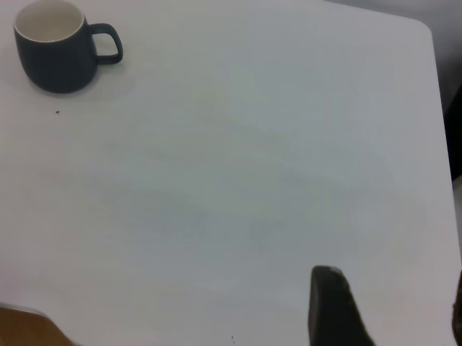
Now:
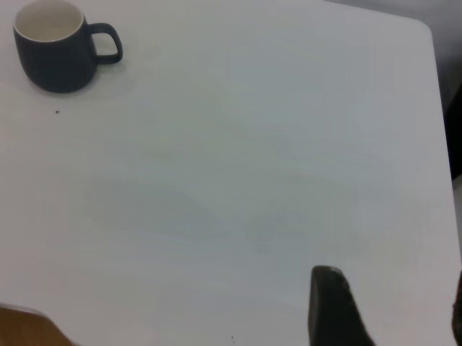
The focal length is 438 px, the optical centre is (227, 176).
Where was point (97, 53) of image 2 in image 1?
[98, 54]
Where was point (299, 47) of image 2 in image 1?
[300, 47]
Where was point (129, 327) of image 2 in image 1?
[129, 328]
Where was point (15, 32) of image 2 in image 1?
[16, 32]
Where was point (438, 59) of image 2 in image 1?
[438, 60]
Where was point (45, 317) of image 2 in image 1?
[47, 318]
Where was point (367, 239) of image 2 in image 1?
[366, 240]
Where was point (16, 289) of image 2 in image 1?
[17, 289]
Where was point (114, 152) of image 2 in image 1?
[114, 152]
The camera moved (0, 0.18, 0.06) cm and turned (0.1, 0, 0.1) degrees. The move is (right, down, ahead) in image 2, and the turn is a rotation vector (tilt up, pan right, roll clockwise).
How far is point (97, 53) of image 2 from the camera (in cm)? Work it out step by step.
Match in image 1: (98, 54)
Lens distortion: small
Corrected for the turn = (98, 54) rotated by (-0.1, 0, -0.1) degrees = (98, 55)
Disparity in y = 55 - 53 = 2 px, too small to triangulate
Depth by eye ≈ 60.1 cm
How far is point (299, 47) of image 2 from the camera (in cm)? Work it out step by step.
Match in image 1: (300, 47)
Lens distortion: small
Corrected for the turn = (300, 47) rotated by (-0.1, 0, -0.1) degrees = (300, 48)
Disparity in x = 300 - 299 = 1 px, too small to triangulate
Depth by eye ≈ 64.8 cm
